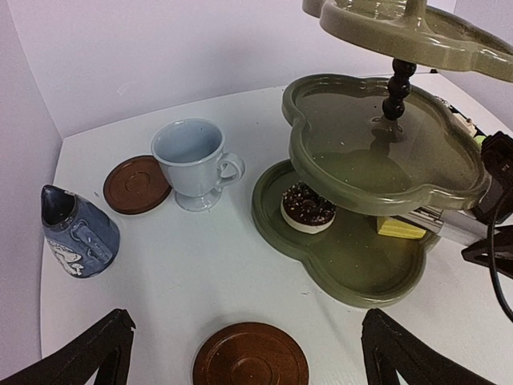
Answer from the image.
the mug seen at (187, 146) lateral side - left
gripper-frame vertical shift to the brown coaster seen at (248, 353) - 16 cm down
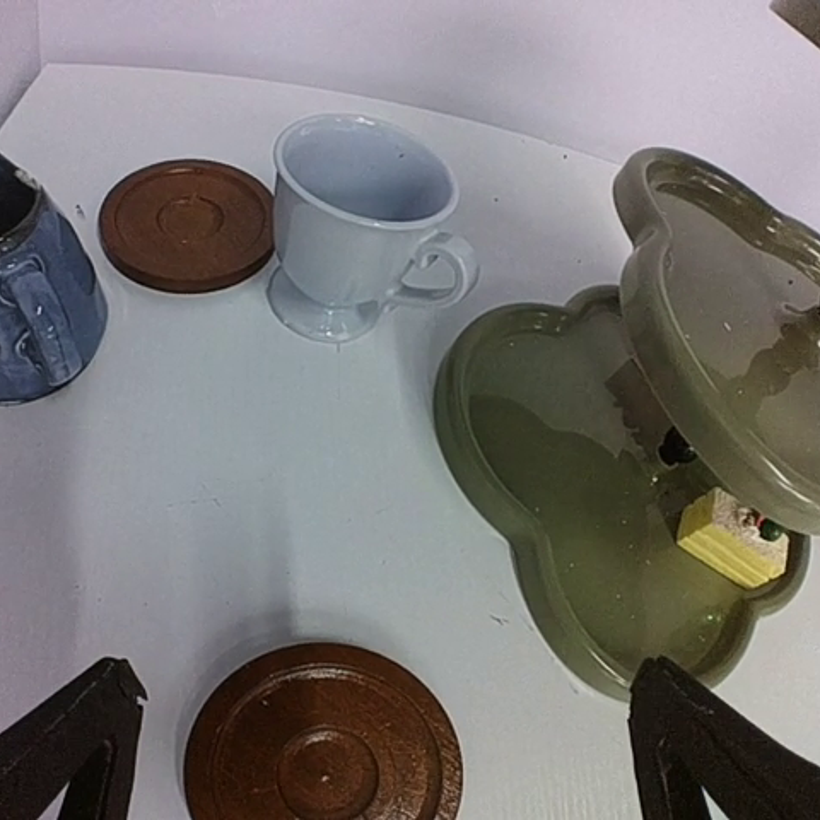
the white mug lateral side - left
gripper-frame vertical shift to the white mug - 6 cm up
